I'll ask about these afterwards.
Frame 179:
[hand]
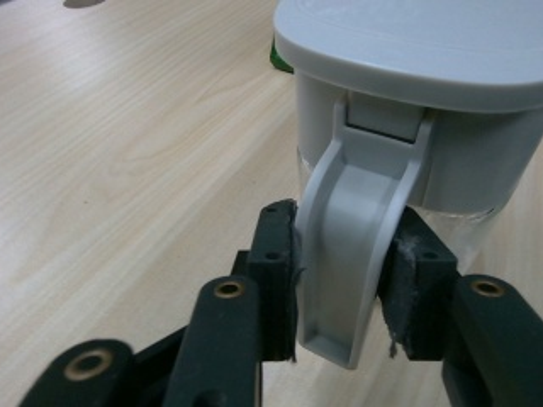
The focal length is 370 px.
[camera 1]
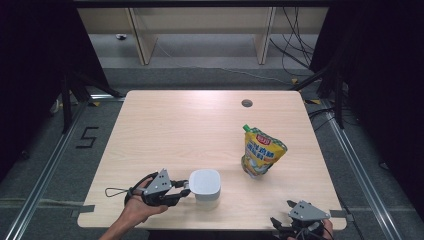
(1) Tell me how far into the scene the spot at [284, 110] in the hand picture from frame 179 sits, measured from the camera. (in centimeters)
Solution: It's roughly 25.6 cm from the lens.
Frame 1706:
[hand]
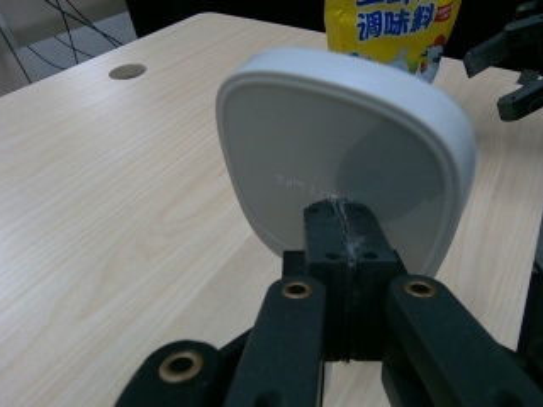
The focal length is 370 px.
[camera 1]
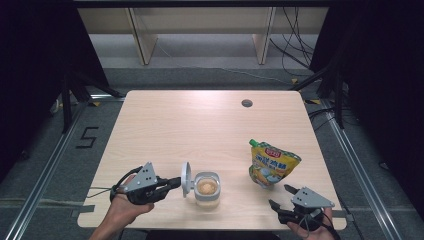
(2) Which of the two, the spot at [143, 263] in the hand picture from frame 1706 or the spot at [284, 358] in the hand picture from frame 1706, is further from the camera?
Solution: the spot at [143, 263] in the hand picture from frame 1706
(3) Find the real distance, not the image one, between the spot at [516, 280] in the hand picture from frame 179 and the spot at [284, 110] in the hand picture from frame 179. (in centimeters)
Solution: About 17.4 cm.
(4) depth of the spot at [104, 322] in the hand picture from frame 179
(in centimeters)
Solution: 16.4 cm.
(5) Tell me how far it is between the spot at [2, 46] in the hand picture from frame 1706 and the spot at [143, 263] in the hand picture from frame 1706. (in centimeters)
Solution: Roughly 118.7 cm in a straight line.
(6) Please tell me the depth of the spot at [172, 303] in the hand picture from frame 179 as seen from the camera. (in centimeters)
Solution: 16.8 cm from the camera.
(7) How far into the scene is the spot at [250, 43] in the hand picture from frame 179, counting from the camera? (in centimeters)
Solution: 32.6 cm or so.
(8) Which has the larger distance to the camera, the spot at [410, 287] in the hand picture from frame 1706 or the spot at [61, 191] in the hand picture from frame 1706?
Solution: The spot at [61, 191] in the hand picture from frame 1706 is further away.
